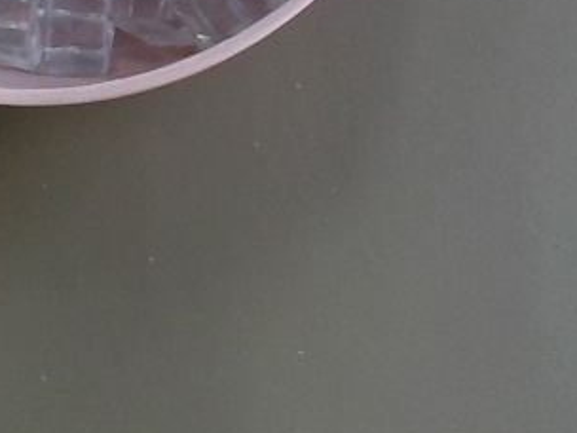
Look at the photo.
The camera sees the spot at x=429, y=133 at a depth of 0.30 m.
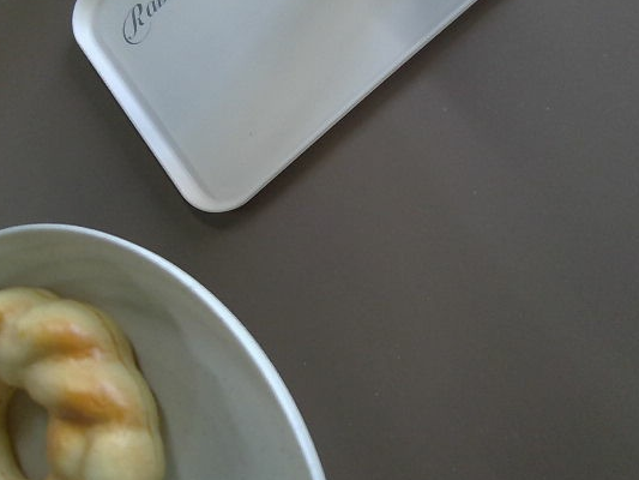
The camera sees the spot at x=193, y=375 at a depth of 0.18 m.
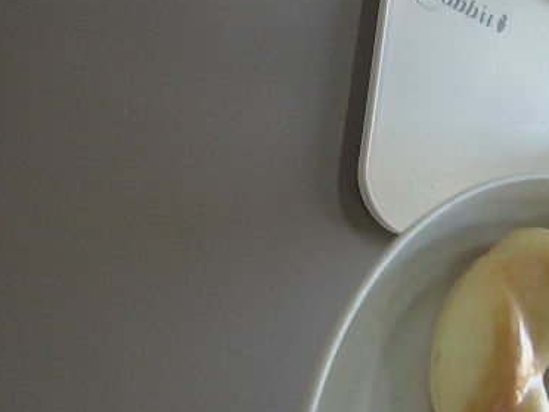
The camera sees the spot at x=514, y=387 at a depth of 0.18 m.
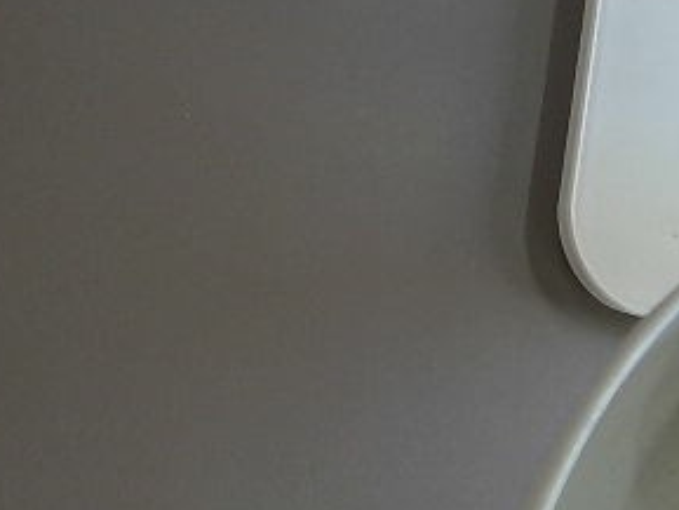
The camera sees the spot at x=316, y=17 at a depth of 0.37 m.
